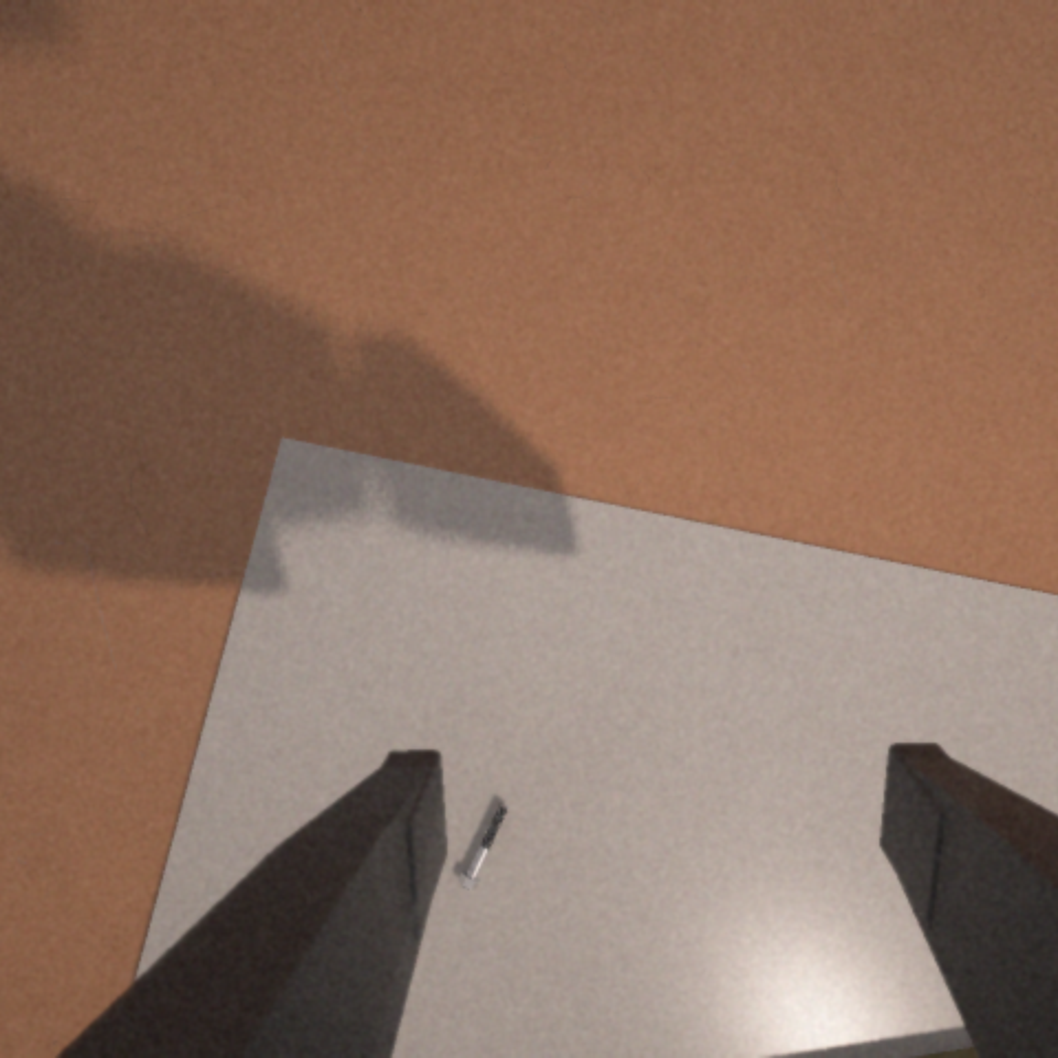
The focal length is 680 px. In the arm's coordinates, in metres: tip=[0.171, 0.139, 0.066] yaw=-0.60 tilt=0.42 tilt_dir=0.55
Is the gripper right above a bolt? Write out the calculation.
Bolt: at (483, 849)
Where the gripper would land: (591, 735)
Gap right in the picture ≈ -0.030 m
Gap up in the picture ≈ -0.028 m
Picture right, in the arm's axes = (cos(yaw), sin(yaw)) = (cos(-0.60), sin(-0.60)) = (0.825, -0.565)
Picture up, in the arm's axes = (-sin(yaw), cos(yaw)) = (0.565, 0.825)
Move = gap right * picture right + gap up * picture up = -0.030 * (0.825, -0.565) + (-0.028) * (0.565, 0.825) = (-0.041, -0.006) m
Goal = tip + move = (0.171, 0.139) + (-0.041, -0.006) = (0.130, 0.133) m
Length of the move = sqrt((-0.041)^2 + (-0.006)^2) = 0.041 m
Lined up (within 0.02 m)? 0.041 >= 0.02, so no
